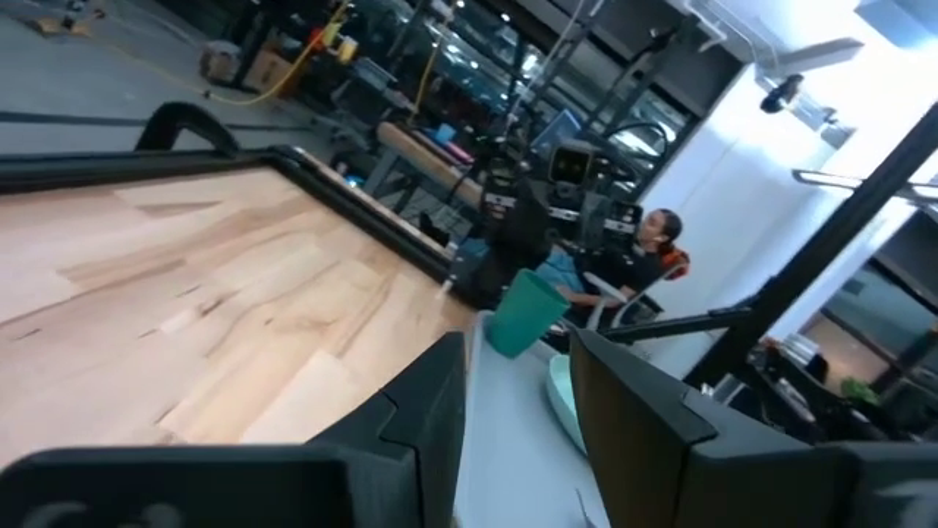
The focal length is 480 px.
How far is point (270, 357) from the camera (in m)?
0.349
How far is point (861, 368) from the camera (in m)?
4.776
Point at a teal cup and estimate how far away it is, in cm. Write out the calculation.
Location: (532, 307)
Endpoints: (502, 299), (543, 334)
Size in the image = sqrt((543 - 502)^2 + (334 - 299)^2) = 54 px
Physical size ≈ 6.7 cm
Depth = focal length * physical size / size in the image = 480 * 6.7 / 54 = 59.6 cm
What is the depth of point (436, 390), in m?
0.074
